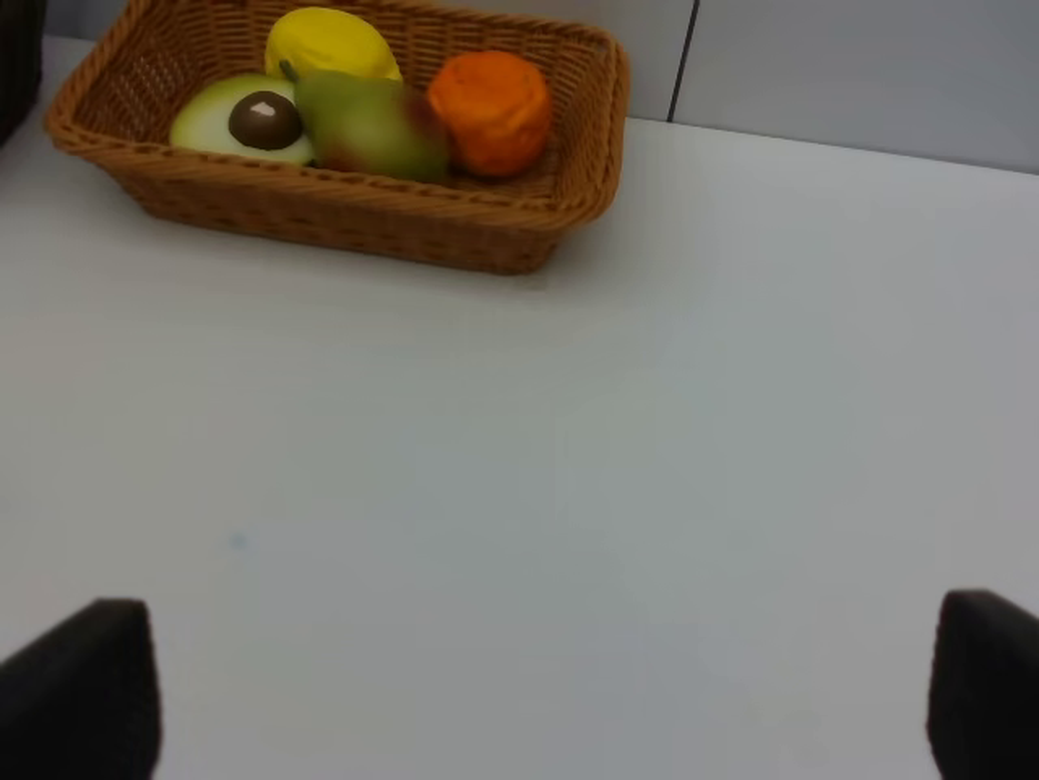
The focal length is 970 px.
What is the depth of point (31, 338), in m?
0.492
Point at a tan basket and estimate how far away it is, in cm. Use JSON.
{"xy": [168, 47], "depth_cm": 59.7}
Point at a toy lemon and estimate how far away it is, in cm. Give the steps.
Location: (319, 39)
Edges: (269, 41), (387, 44)
Apparent span = √((387 − 269)² + (44 − 41)²) = 118 px
Real span ≈ 6.7 cm
Depth = focal length × real span ÷ apparent span = 970 × 6.7 ÷ 118 = 55.1 cm
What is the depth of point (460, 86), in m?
0.555
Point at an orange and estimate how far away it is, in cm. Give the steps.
Location: (492, 98)
Edges: (472, 54), (521, 171)
Apparent span = √((521 − 472)² + (171 − 54)²) = 127 px
Real span ≈ 7.1 cm
Depth = focal length × real span ÷ apparent span = 970 × 7.1 ÷ 127 = 54.2 cm
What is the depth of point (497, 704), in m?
0.384
